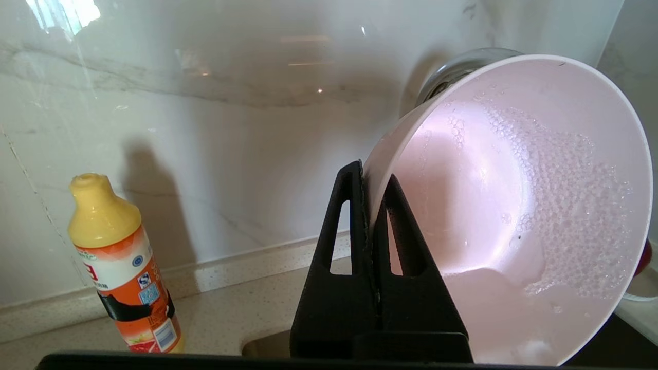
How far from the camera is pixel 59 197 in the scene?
0.325 m

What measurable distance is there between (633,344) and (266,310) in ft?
1.600

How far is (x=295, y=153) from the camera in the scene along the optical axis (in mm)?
397

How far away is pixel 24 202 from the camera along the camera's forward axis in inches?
12.45

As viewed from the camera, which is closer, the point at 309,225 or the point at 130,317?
the point at 130,317

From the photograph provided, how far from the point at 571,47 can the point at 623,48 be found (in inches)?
3.51

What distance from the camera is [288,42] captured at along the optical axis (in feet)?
1.115

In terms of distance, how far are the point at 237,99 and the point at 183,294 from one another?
0.835 feet

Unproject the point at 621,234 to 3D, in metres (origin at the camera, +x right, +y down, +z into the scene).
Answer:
(0.122, 0.019, 0.141)

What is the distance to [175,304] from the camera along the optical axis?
423mm

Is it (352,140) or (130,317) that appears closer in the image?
(130,317)

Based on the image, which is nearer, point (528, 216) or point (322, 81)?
point (528, 216)

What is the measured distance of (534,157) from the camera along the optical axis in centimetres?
15.5

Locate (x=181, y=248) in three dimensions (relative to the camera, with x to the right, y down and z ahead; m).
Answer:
(-0.177, 0.070, 0.396)

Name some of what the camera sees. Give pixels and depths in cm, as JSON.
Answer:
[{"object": "bowl", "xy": [514, 205], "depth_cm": 16.6}, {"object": "detergent bottle", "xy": [120, 266], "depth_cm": 26.6}]

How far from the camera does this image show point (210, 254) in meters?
0.414

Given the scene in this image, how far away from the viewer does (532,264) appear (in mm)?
161

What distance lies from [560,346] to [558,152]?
0.081 m
